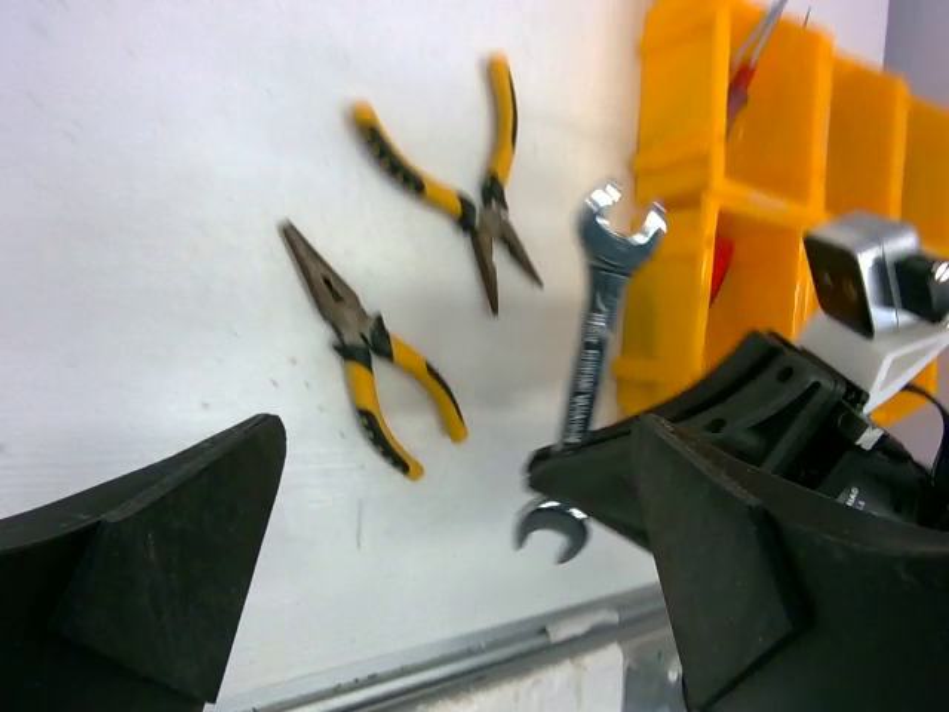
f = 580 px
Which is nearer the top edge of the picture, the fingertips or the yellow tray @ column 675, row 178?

the yellow tray @ column 675, row 178

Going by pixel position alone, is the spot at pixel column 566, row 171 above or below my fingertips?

above

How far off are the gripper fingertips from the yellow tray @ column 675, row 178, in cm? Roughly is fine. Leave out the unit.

32

